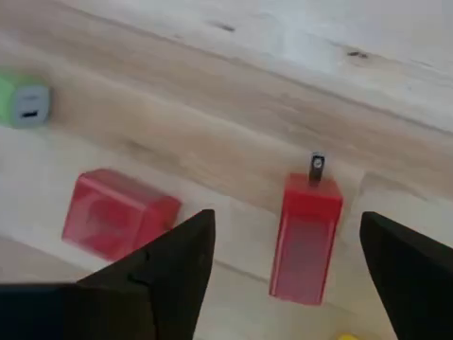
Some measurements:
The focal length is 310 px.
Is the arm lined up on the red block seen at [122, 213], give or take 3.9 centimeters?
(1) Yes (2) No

2

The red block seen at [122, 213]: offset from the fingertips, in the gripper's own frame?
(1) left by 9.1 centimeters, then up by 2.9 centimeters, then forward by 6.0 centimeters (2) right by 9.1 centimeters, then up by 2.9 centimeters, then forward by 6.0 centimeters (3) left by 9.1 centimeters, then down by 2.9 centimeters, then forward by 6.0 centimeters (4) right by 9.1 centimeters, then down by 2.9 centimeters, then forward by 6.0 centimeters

3

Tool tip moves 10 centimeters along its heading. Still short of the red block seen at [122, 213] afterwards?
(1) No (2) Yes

1

